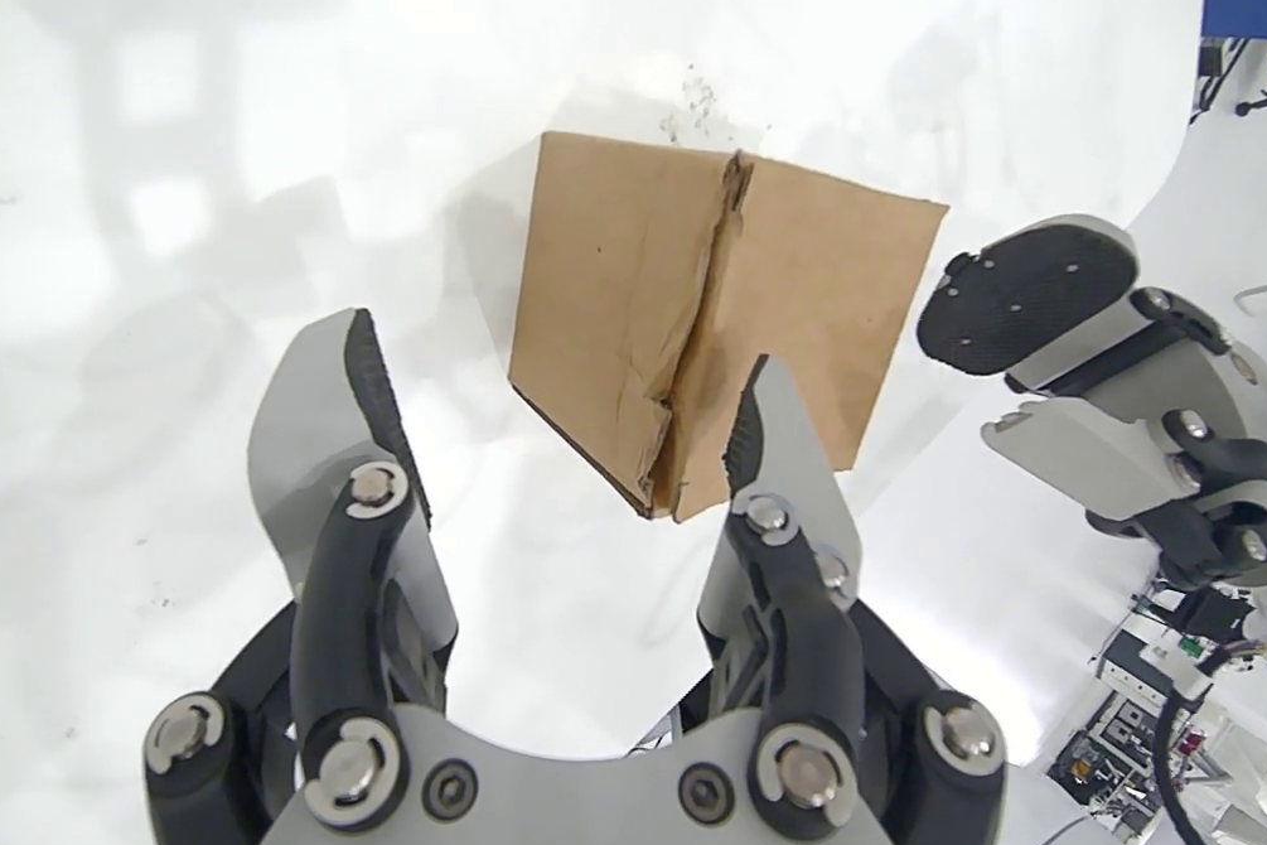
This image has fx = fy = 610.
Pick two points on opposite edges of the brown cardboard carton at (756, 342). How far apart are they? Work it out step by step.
Physical span ≈ 10.7 cm
Endpoints: (518, 310), (889, 361)
Span in the image = √((889 - 518)² + (361 - 310)²) = 374 px
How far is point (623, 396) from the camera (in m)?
0.145
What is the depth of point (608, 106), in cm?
18.2
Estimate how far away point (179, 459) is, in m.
0.162
